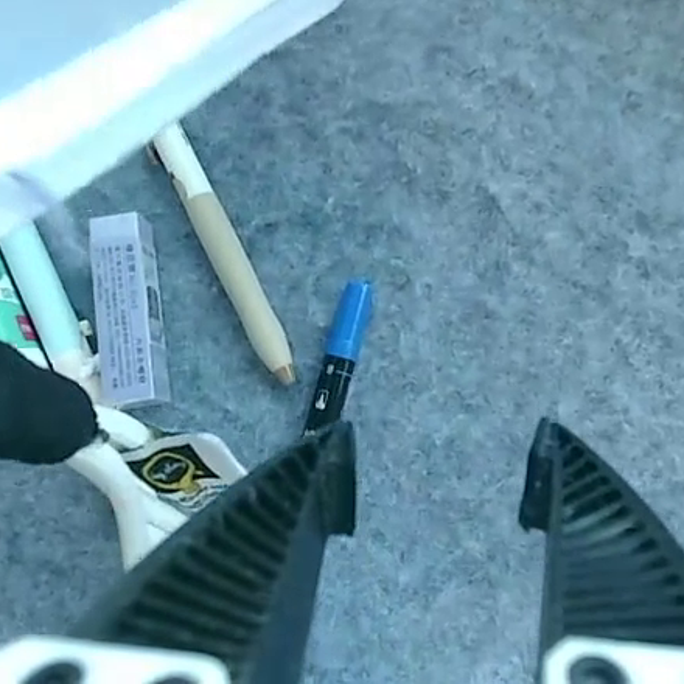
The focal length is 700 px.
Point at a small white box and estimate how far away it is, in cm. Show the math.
Location: (122, 247)
Edge pixels: (119, 215), (137, 406)
Span in the image = √((137 − 119)² + (406 − 215)²) = 192 px
Physical span ≈ 5.9 cm
Depth = focal length × physical span ÷ span in the image = 700 × 5.9 ÷ 192 = 21.5 cm
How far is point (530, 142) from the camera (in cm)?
23.7
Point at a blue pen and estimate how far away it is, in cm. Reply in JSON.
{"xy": [350, 322], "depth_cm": 21.8}
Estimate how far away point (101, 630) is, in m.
0.078
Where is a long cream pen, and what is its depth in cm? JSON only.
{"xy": [209, 218], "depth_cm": 22.3}
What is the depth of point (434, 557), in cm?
21.4
